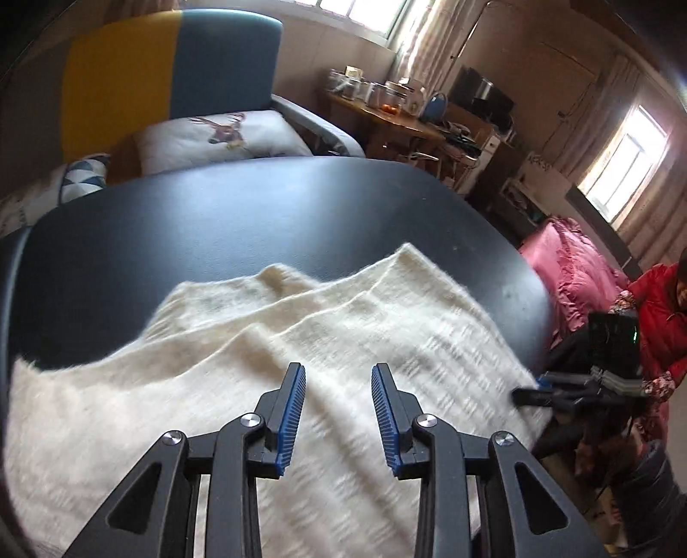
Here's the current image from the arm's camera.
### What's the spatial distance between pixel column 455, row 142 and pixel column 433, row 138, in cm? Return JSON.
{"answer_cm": 40.6}

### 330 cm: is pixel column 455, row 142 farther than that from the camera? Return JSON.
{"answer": false}

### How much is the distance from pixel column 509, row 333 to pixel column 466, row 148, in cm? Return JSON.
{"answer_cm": 164.1}

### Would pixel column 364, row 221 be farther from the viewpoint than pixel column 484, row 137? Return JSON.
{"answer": false}

